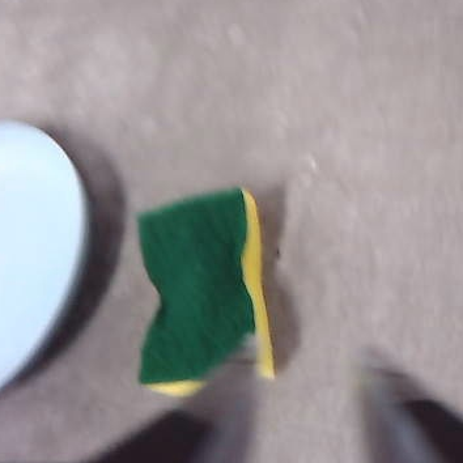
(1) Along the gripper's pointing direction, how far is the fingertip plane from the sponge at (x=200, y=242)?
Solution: Roughly 6.8 inches ahead of the tips.
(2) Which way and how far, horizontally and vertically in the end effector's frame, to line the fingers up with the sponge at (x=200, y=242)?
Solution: Move 2.2 inches to the left and 1.6 inches down.
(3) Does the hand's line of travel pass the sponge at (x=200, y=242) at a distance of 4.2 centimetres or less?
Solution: Nope.
